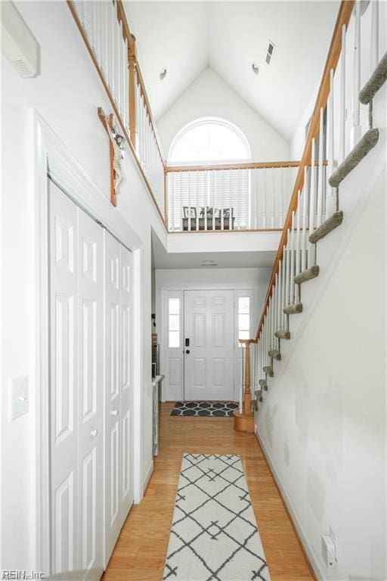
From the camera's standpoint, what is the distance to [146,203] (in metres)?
2.55

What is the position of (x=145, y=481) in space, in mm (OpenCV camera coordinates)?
(-400, 1591, 2484)

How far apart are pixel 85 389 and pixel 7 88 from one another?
120 centimetres

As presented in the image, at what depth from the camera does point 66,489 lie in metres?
1.23

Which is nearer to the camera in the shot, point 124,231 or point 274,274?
point 124,231

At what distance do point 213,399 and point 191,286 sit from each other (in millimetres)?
1982

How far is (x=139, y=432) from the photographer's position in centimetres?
231

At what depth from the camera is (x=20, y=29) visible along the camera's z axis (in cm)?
75

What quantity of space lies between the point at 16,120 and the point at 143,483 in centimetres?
259

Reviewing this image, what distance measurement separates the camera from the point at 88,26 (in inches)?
53.8

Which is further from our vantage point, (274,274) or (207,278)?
(207,278)

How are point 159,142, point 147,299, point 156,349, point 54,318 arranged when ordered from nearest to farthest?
1. point 54,318
2. point 147,299
3. point 159,142
4. point 156,349

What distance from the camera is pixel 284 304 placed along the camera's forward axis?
2.46 m

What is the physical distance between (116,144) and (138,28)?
2.92 meters

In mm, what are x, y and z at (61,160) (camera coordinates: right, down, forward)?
(-472, -467, 1067)

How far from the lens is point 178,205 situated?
159 inches

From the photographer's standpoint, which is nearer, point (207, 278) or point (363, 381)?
point (363, 381)

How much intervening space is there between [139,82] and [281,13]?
206 cm

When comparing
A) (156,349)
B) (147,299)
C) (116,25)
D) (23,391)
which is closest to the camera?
(23,391)

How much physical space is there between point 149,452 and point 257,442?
133cm

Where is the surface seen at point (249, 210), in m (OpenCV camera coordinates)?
(0.78, -1.12, 4.20)

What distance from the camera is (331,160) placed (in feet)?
5.17

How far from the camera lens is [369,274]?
1161mm
